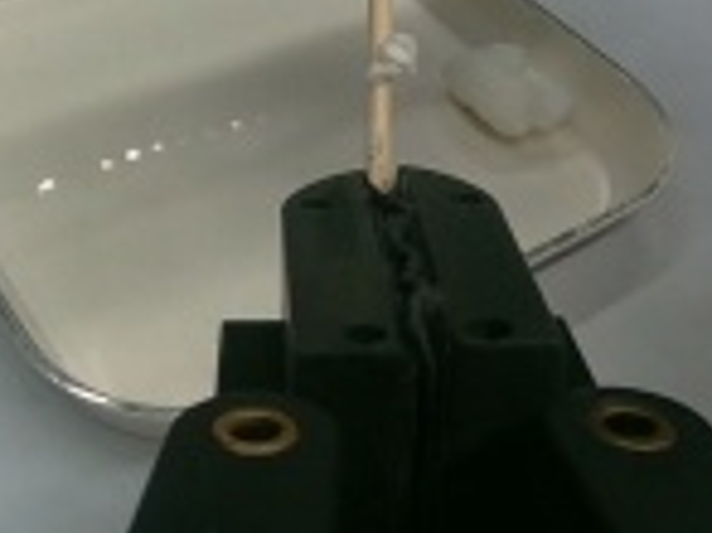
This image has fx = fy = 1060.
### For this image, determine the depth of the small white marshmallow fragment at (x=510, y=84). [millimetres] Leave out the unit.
255

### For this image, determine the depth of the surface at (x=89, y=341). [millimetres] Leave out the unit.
198

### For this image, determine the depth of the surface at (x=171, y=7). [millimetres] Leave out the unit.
269

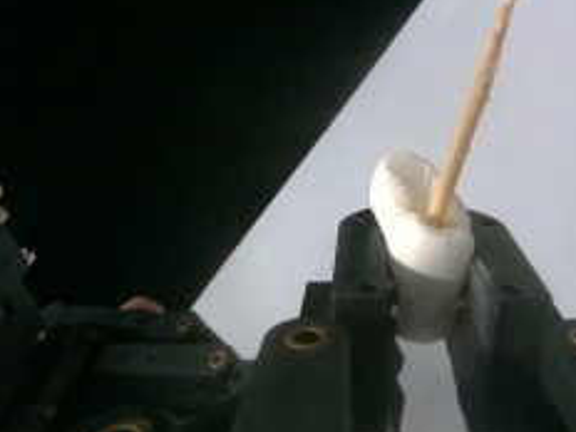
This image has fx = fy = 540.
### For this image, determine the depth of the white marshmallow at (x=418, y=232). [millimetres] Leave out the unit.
88

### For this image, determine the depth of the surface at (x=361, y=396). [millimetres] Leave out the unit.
80

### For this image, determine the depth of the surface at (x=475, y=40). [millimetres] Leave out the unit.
347

